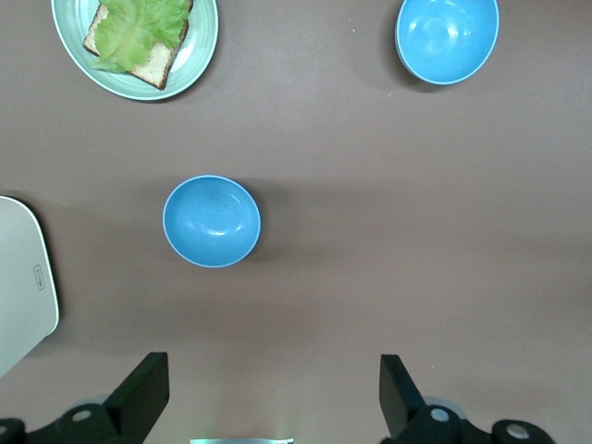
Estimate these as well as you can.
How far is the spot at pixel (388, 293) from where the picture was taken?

607mm

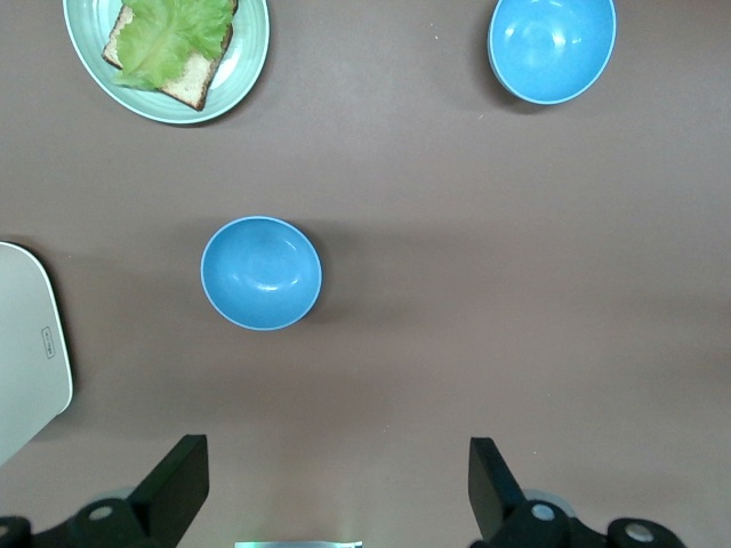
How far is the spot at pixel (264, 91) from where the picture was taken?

490mm

